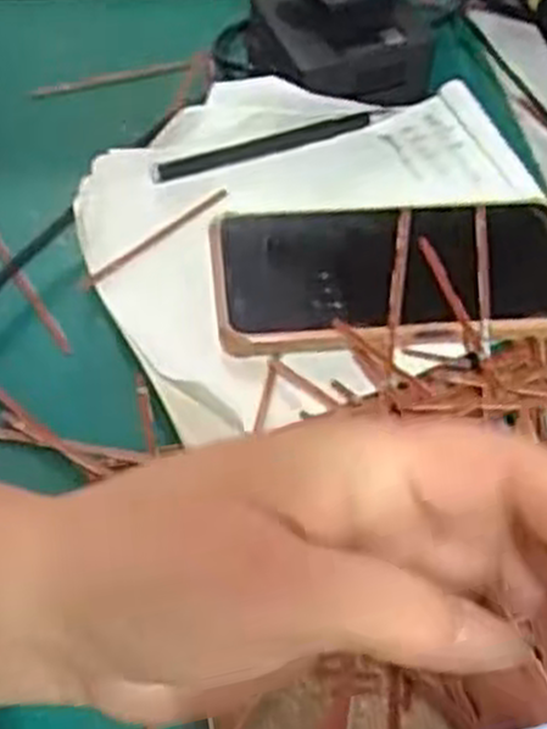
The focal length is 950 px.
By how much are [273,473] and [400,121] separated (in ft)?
1.131

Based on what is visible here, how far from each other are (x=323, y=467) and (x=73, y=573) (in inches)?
2.29

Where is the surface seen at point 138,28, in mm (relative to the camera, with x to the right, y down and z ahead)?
(-78, -191, 577)

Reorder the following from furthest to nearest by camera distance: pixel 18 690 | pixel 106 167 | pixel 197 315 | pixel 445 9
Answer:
pixel 445 9
pixel 106 167
pixel 197 315
pixel 18 690

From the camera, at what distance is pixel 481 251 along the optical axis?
1.428 ft

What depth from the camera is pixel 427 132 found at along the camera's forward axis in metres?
0.505

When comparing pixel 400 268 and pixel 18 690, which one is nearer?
pixel 18 690

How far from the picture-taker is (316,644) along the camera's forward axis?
0.626ft

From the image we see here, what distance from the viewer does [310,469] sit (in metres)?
0.204

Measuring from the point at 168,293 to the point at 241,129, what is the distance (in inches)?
4.24

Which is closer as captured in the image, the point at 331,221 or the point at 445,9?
the point at 331,221

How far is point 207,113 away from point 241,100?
18mm

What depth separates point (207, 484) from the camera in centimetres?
20.4

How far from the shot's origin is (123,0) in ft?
1.917

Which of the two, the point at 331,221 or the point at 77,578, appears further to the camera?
the point at 331,221

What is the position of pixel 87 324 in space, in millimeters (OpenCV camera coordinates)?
(-82, -17, 427)

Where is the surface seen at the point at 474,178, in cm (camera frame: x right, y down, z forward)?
(10.1, -9.2, 49.1)

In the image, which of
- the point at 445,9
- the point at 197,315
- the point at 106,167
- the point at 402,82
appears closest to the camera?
the point at 197,315

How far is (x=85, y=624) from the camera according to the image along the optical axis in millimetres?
200

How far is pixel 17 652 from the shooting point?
216mm

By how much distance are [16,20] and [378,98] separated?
8.80 inches

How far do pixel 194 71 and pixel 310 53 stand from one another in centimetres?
8.2

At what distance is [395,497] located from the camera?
0.679 ft
